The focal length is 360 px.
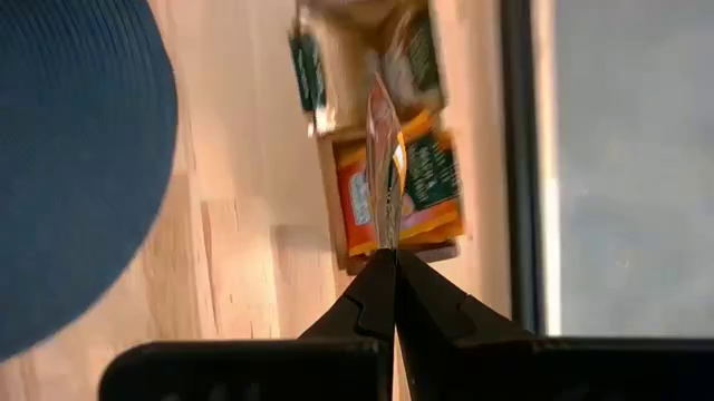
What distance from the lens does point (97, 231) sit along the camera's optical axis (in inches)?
9.76

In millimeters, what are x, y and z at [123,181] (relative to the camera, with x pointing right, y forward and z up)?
(-167, 248, 14)

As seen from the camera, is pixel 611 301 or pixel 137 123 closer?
pixel 137 123

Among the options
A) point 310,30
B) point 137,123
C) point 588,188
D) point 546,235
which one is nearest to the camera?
point 310,30

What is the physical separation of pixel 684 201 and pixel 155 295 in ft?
5.467

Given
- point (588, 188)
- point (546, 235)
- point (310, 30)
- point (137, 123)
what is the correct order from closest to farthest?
point (310, 30)
point (137, 123)
point (546, 235)
point (588, 188)

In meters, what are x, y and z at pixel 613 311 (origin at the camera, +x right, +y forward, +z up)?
(0.896, 1.284, -0.396)

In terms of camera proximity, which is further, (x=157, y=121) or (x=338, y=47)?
(x=157, y=121)

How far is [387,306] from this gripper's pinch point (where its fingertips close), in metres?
0.041

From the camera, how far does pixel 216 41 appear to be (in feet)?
0.822

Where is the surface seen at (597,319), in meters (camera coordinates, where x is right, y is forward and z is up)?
(0.835, 1.276, -0.421)

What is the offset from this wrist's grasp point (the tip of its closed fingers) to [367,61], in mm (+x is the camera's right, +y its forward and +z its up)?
(-8, 116, 106)

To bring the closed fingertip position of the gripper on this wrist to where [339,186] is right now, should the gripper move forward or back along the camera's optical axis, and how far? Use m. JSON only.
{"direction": "forward", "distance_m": 0.117}

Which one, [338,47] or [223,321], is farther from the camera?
[223,321]

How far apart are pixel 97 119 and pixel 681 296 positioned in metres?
1.782

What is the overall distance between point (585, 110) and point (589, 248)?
0.475m

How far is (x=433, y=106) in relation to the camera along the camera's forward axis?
20.1 centimetres

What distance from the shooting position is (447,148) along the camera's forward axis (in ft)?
0.666

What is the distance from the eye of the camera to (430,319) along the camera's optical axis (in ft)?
0.218

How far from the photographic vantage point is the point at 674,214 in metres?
1.287

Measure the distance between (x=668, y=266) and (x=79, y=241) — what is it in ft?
5.567

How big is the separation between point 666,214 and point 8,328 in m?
1.689

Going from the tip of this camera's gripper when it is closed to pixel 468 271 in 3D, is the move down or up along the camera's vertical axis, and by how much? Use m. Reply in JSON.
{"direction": "down", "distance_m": 0.037}

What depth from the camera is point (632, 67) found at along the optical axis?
1.212m

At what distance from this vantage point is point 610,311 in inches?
50.48

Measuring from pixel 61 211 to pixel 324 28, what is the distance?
21.5cm

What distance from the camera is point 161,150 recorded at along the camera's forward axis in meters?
0.250
